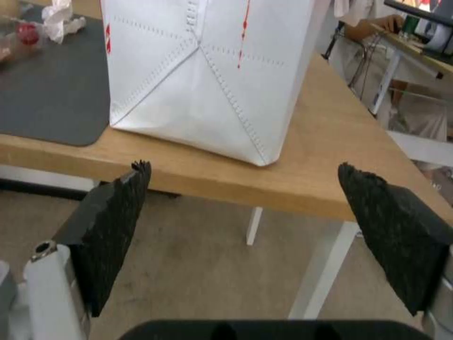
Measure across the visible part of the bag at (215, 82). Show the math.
Real size ≈ 21.5 cm
Endpoints: (109, 82), (301, 82)
Size in pixels = 301 − 109 = 192 px
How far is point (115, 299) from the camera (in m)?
0.908
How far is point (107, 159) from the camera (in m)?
0.244
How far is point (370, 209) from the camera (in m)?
0.101
